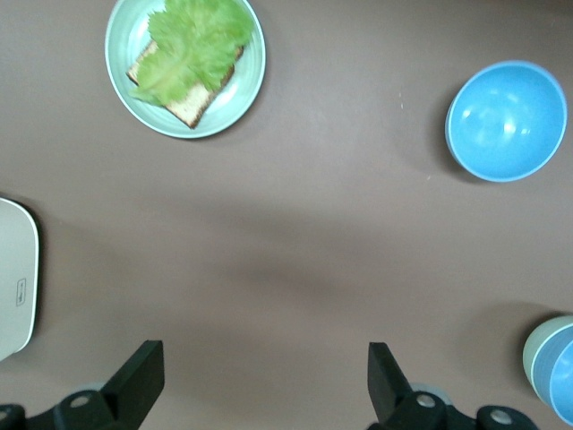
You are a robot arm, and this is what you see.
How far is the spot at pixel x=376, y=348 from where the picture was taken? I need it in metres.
approximately 0.140 m
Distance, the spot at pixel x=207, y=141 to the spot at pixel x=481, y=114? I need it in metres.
approximately 0.354 m
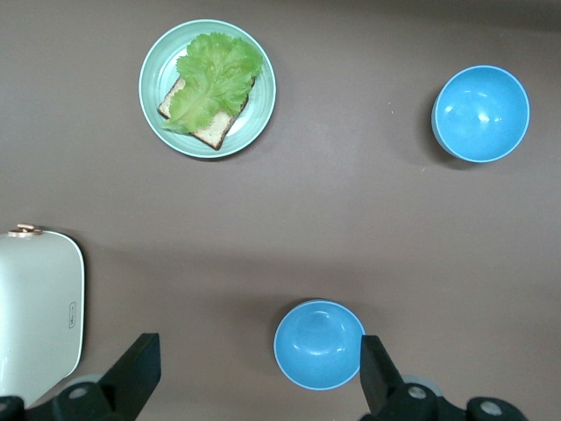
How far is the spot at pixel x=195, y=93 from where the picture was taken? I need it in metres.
approximately 0.474 m
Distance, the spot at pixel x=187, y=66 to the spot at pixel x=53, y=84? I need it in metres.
approximately 0.216 m
